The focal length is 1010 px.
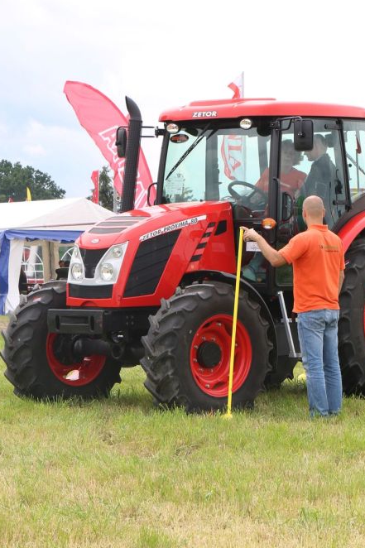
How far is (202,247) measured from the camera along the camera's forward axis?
322 inches

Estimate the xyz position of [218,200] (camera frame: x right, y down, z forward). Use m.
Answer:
(0.30, -0.62, 8.57)

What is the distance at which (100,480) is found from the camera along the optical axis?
5697 millimetres

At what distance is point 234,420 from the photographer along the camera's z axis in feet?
24.2

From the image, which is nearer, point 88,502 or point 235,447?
point 88,502

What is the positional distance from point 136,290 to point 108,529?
342 cm

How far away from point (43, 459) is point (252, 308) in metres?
2.36

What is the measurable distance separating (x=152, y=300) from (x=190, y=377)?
0.76 metres

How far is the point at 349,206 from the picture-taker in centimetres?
880

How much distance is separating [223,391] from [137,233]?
4.60 ft

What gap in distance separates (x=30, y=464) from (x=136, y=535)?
69.6 inches

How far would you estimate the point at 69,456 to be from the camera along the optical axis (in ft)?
20.6

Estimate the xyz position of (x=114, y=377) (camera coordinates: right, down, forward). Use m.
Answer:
(-0.60, 0.91, 8.89)

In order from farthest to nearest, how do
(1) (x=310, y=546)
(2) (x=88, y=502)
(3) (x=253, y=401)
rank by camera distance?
1. (3) (x=253, y=401)
2. (2) (x=88, y=502)
3. (1) (x=310, y=546)

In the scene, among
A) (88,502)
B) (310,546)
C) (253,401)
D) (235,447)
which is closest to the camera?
(310,546)

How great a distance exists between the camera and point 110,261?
790 centimetres

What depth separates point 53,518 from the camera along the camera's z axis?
4.79 meters

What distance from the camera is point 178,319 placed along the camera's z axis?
7.45 meters

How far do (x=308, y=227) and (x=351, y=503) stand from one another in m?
3.12

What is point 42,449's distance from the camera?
657 cm

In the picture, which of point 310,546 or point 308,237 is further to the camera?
point 308,237

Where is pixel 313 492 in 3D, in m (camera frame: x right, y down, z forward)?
(0.69, 1.16, 5.30)

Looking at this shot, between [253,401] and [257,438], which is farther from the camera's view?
[253,401]
